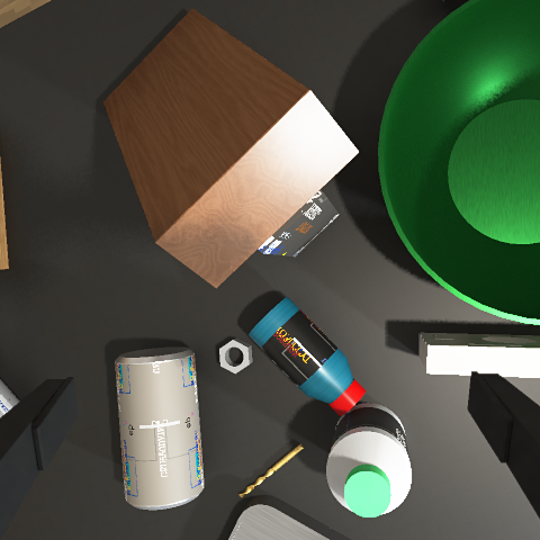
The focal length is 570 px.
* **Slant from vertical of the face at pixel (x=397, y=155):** 27°
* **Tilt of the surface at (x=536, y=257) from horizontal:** 43°
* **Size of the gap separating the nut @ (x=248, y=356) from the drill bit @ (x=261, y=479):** 3.2 in
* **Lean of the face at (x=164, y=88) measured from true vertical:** 45°
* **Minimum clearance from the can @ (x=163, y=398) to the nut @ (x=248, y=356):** 0.8 in
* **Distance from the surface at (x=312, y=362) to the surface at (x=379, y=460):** 3.7 in
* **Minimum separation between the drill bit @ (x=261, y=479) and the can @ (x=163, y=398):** 1.3 in
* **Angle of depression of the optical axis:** 79°
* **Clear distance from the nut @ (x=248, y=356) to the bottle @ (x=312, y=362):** 0.5 in
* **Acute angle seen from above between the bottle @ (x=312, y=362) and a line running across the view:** 45°
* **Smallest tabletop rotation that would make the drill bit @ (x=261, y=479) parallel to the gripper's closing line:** 40°
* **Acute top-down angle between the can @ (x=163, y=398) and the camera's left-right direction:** 86°
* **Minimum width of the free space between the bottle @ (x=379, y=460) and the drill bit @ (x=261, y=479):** 1.1 in
